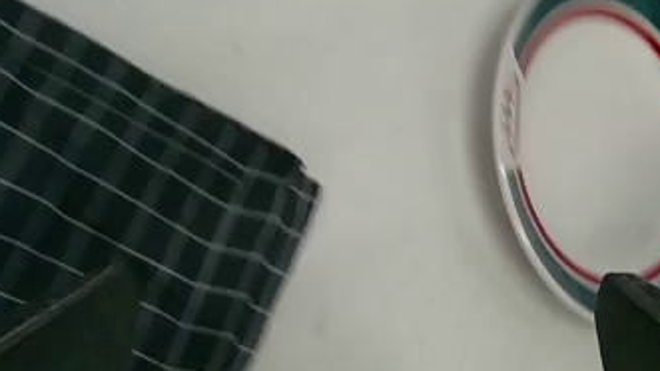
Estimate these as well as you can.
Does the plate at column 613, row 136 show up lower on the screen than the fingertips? No.
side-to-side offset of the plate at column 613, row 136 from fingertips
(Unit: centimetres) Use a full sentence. With respect to the gripper tips, the lateral displacement of the plate at column 613, row 136 is 12.9 cm to the right.
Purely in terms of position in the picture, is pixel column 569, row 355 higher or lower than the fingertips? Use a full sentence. Pixel column 569, row 355 is lower in the picture.
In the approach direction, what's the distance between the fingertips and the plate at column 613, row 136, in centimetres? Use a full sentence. The along-axis distance from the fingertips to the plate at column 613, row 136 works out to 22.9 cm.
